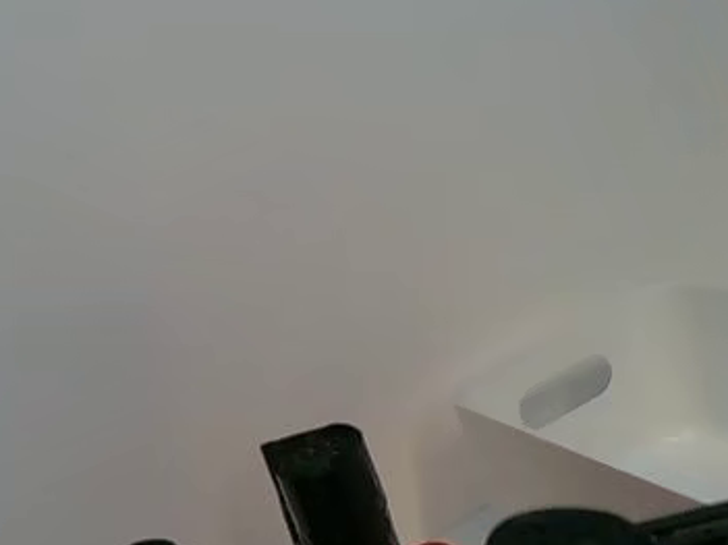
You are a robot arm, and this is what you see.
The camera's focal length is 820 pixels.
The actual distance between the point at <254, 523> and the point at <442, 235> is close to 21.9 centimeters.
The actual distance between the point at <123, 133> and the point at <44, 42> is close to 5.8 centimeters.
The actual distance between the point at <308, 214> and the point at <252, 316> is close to 6.9 centimeters.
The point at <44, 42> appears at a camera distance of 40.1 centimeters.
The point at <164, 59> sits 43.4 centimeters from the camera.
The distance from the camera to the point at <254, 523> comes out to 48.6 centimeters.
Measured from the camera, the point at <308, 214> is 48.8 centimeters away.
